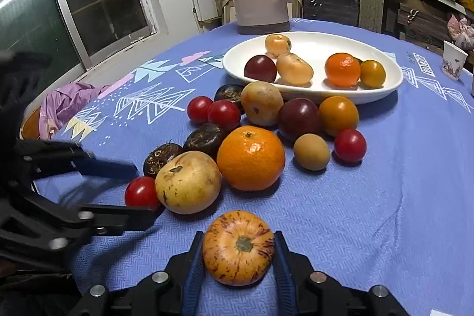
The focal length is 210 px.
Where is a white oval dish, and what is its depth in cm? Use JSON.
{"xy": [310, 93], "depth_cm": 17.3}
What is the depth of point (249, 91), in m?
0.17
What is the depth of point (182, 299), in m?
0.07
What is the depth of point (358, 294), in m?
0.07
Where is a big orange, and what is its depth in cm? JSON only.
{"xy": [251, 157], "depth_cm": 13.0}
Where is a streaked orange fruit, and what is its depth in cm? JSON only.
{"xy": [238, 248], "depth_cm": 10.0}
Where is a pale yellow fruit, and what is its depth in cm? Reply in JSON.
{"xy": [188, 182], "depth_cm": 12.6}
